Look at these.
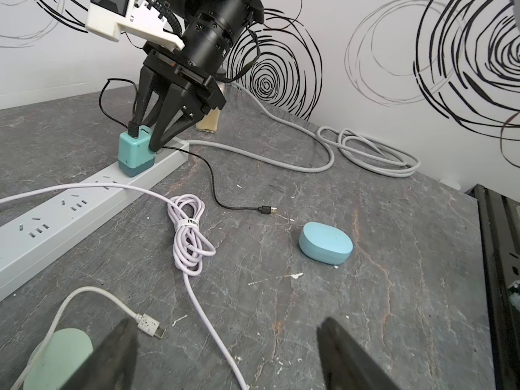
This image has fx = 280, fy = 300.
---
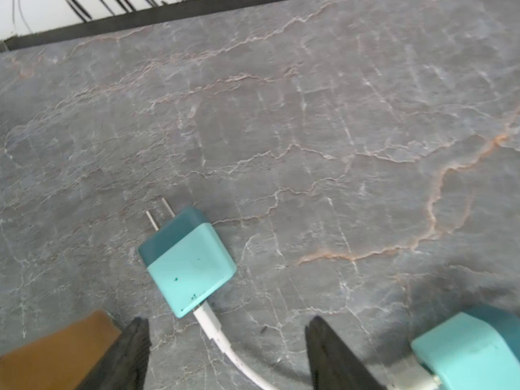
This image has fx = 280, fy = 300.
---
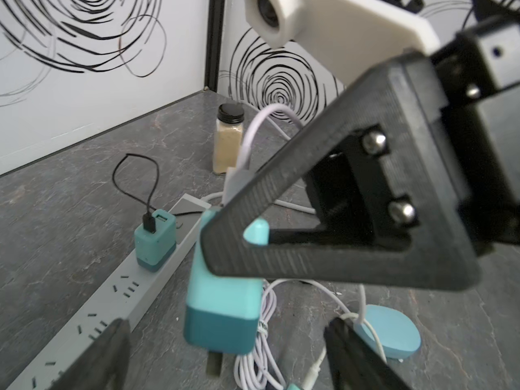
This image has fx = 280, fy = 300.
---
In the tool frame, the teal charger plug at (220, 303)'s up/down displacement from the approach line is 1.3 cm up.
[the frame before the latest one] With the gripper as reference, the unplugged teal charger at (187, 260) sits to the left.
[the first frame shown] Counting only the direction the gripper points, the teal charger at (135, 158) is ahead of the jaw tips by 22.5 cm.
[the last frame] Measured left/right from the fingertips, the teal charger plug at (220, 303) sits 0.2 cm to the left.
